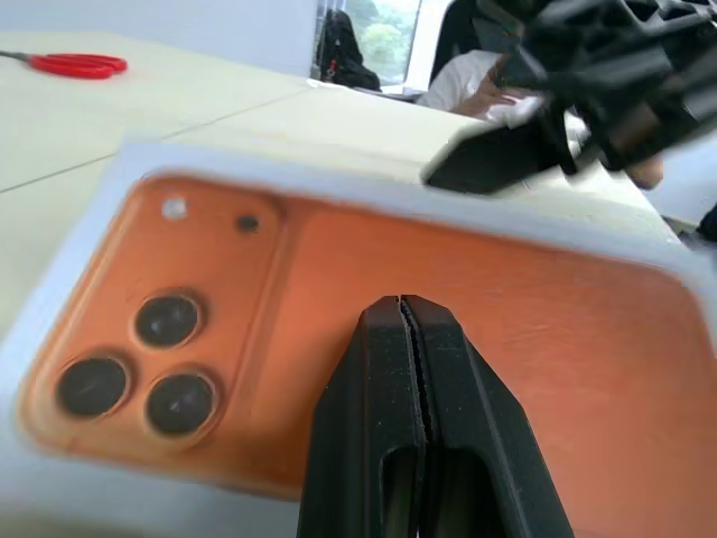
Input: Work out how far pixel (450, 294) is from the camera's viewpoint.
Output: approx. 11.0 centimeters
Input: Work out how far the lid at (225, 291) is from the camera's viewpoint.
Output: approx. 10.7 centimeters
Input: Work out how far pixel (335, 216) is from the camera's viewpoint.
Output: approx. 12.0 centimeters
